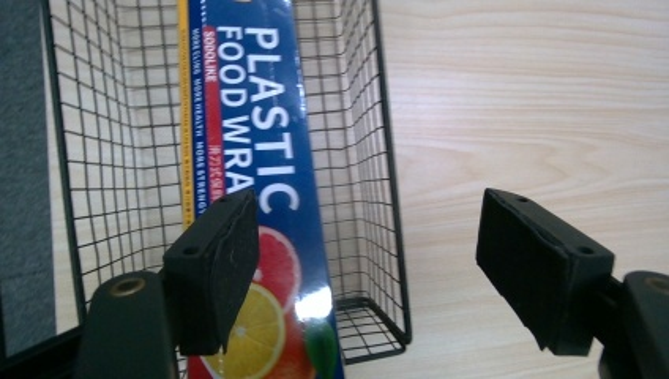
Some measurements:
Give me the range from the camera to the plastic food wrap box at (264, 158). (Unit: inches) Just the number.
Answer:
5.0
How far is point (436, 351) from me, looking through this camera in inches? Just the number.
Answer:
10.2
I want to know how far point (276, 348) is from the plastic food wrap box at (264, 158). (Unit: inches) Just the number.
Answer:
2.6
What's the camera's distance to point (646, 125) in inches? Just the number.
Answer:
11.4
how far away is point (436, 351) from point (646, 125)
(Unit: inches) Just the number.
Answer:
10.2
